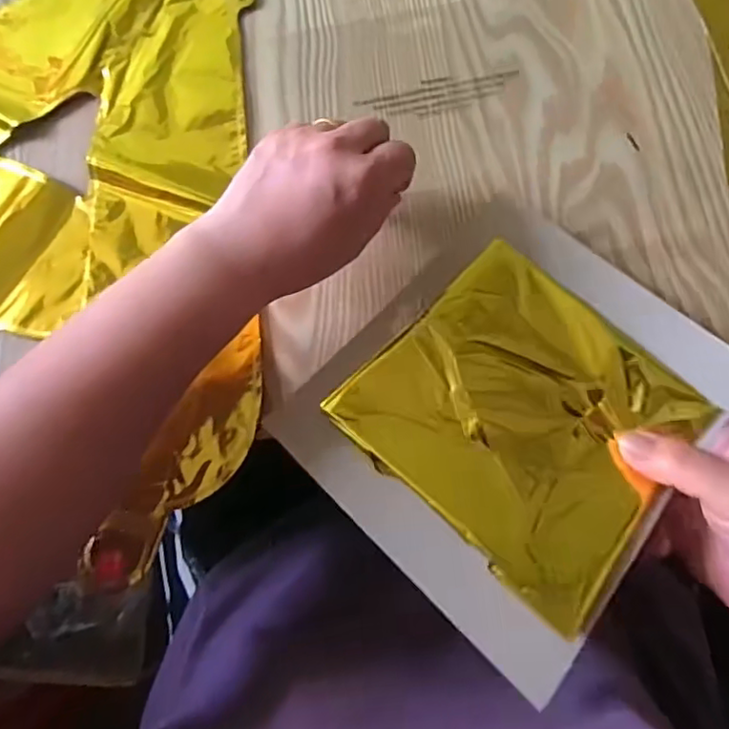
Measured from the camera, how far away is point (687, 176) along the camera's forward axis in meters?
0.370

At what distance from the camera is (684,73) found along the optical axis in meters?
0.380

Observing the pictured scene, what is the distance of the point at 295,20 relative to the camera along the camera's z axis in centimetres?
39.1

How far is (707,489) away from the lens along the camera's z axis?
28.9 cm

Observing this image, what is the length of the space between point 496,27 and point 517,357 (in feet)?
0.788

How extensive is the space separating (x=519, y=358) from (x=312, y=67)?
0.789 ft

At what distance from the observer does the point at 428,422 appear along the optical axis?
309mm

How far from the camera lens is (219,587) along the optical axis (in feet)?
1.462

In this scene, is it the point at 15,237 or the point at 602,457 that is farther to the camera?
the point at 15,237

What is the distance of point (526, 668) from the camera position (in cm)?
27.2

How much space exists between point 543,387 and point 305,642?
18.0 cm

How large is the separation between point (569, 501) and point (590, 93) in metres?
0.262

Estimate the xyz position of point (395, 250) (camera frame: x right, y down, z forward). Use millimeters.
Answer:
(19, -72, 364)

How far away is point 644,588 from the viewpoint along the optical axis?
427 mm

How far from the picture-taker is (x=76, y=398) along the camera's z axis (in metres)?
0.246

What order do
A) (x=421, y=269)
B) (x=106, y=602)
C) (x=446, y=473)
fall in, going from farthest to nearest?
(x=106, y=602) > (x=421, y=269) > (x=446, y=473)

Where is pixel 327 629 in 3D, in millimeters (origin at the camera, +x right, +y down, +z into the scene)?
(-20, 134, 352)

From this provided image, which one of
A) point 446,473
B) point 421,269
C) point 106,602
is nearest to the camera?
point 446,473

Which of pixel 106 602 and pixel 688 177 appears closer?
pixel 688 177

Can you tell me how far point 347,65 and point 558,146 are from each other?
15.3 cm

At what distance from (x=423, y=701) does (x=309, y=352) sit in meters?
0.171

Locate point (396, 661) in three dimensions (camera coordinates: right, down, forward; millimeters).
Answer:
(14, 133, 315)

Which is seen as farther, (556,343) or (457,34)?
(457,34)
